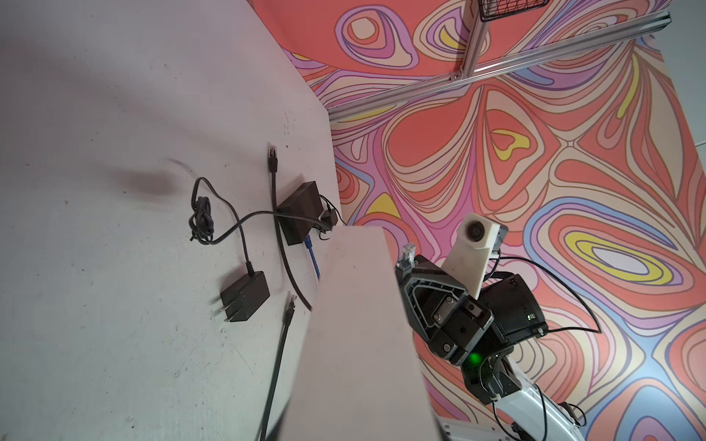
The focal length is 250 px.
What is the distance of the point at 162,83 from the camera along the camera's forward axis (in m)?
0.245

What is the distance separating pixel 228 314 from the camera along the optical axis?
27.8 cm

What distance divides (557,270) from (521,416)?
1.535 feet

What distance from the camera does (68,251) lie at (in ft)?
0.530

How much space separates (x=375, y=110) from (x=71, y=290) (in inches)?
32.71

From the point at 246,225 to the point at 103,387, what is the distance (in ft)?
0.639

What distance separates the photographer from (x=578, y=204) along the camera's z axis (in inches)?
26.51

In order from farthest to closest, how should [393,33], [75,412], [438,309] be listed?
[393,33] > [438,309] > [75,412]

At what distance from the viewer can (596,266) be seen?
653mm

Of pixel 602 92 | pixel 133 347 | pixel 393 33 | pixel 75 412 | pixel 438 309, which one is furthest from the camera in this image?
pixel 602 92

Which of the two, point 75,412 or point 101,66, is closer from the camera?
point 75,412

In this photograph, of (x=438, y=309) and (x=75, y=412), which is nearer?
(x=75, y=412)

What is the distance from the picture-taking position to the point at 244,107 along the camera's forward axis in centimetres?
37.2

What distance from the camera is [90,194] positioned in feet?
0.579

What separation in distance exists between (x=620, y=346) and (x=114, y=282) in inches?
39.62

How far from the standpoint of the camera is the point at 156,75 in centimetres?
24.0

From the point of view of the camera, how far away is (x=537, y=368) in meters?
0.676

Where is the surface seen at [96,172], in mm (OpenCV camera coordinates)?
(-192, -31, 183)

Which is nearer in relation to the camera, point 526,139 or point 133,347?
point 133,347

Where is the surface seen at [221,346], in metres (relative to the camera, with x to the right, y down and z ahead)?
(-0.145, 0.131, 0.266)

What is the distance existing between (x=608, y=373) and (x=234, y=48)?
107.5cm

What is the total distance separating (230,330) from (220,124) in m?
0.237

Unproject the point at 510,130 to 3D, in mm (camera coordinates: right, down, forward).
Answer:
(461, -241, 735)
